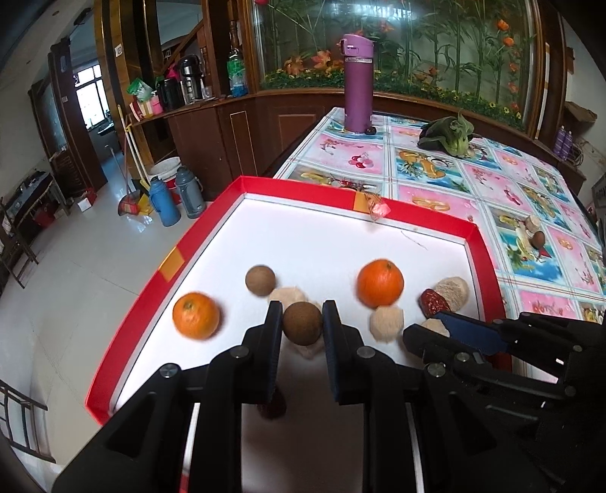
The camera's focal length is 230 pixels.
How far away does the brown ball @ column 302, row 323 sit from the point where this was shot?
10.1 centimetres

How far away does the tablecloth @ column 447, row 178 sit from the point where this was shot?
29.5 centimetres

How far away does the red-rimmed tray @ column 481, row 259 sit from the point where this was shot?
16.3 centimetres

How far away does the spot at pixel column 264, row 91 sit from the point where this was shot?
109.2 centimetres

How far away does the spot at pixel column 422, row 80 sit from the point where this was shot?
87.5 centimetres

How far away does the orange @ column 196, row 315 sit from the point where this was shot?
12.7 centimetres

